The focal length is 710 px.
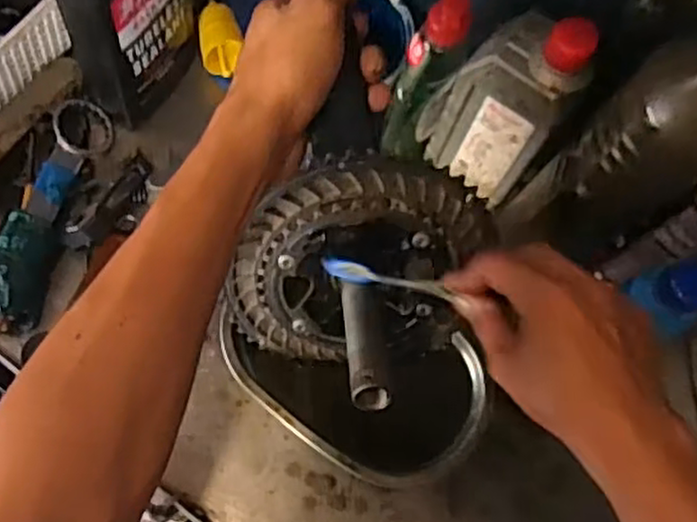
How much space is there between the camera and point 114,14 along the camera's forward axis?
0.52 meters

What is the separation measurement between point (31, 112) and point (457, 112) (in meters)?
0.36

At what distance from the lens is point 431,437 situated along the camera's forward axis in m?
0.62

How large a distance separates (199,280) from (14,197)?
0.32 metres

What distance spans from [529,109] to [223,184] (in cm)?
27.1

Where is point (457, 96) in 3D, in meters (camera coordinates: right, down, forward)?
(0.075, -0.120, 0.579)

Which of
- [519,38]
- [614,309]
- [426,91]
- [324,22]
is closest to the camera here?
[324,22]

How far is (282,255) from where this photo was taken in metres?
0.49

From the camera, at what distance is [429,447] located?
624 millimetres

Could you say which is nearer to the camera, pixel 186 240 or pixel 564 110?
pixel 186 240

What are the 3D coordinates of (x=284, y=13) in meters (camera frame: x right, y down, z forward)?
(-0.038, -0.126, 0.389)

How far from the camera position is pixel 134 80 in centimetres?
59.0

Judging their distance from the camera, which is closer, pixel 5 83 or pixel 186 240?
pixel 186 240

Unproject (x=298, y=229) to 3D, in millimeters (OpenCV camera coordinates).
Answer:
(-37, -18, 478)

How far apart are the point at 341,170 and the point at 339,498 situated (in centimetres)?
25.2

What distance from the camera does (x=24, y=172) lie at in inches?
23.07

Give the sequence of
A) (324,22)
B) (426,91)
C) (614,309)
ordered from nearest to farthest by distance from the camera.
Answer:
(324,22), (614,309), (426,91)

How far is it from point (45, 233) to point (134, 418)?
0.32 m

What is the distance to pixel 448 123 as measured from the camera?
0.61m

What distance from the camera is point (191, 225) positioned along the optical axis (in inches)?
13.13

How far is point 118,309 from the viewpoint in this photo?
0.30 meters

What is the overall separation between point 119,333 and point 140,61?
1.132ft

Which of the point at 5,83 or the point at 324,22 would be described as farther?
the point at 5,83
